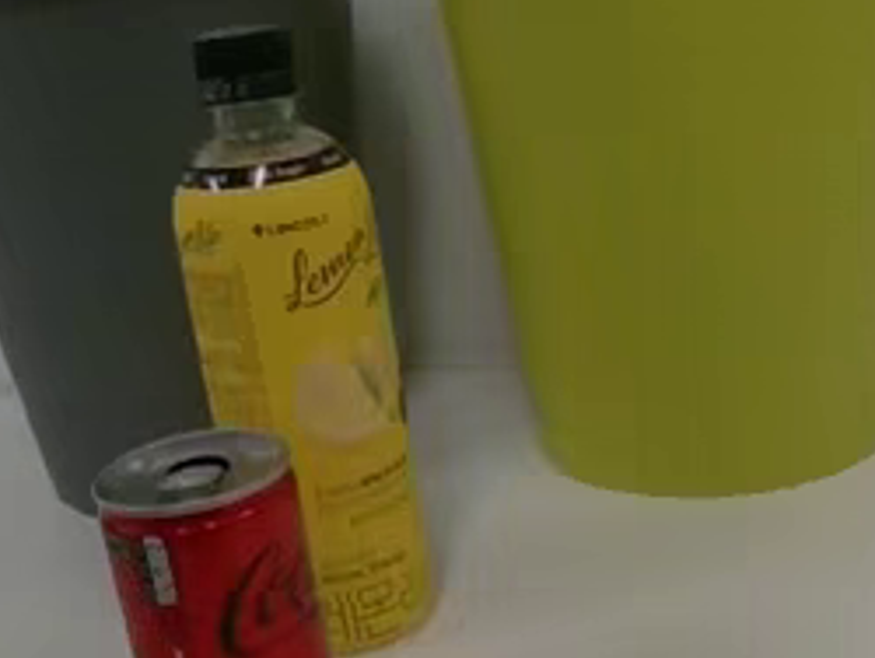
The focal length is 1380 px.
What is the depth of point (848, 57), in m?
0.495
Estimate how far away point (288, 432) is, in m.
0.434
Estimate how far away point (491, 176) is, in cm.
55.1
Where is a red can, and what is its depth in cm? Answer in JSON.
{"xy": [211, 561], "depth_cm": 34.4}
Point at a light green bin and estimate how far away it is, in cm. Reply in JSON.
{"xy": [694, 180], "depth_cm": 49.8}
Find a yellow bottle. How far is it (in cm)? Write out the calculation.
Position in the image: (281, 257)
Edges: (238, 29), (354, 652)
Apparent size = √((354 - 238)² + (652 - 29)²) = 634 px
Real size ≈ 20.5 cm
Distance from the camera = focal length · real size / apparent size = 1380 · 20.5 / 634 = 44.6 cm
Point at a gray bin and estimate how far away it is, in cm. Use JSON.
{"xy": [57, 148], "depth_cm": 51.7}
